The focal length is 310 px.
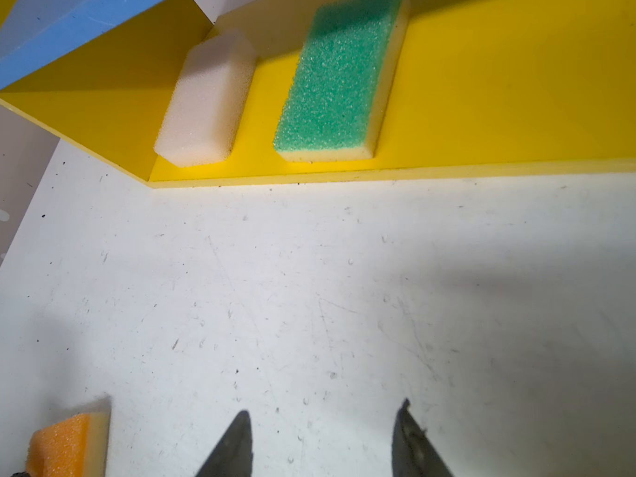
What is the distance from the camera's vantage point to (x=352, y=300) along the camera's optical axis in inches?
7.32

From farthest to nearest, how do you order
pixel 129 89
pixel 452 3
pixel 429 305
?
pixel 129 89, pixel 452 3, pixel 429 305

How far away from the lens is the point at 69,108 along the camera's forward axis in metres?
0.263

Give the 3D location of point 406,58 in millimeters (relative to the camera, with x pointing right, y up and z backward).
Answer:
(59, 111, -209)

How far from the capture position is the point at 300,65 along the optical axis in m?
0.231

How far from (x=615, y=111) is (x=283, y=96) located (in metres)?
0.209

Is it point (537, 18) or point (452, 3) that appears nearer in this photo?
point (537, 18)

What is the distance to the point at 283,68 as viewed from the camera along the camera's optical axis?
27.3 cm

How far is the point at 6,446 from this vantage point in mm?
311

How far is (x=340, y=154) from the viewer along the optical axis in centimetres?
19.9

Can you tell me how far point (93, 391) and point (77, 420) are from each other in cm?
3.6

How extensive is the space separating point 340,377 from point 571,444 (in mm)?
102

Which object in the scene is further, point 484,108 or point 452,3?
point 452,3

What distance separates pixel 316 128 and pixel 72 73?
0.712 ft

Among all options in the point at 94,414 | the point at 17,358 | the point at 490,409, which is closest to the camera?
the point at 490,409

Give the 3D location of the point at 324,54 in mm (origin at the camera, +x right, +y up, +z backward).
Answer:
(4, 120, -222)

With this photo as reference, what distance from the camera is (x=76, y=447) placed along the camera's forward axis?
23.1cm

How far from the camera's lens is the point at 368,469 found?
0.152 meters

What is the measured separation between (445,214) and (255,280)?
13.3cm

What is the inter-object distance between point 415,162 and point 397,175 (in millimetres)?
14

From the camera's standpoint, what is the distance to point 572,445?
0.120 m

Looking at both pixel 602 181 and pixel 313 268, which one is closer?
pixel 602 181

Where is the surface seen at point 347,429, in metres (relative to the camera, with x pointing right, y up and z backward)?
(0.016, -0.094, -0.163)
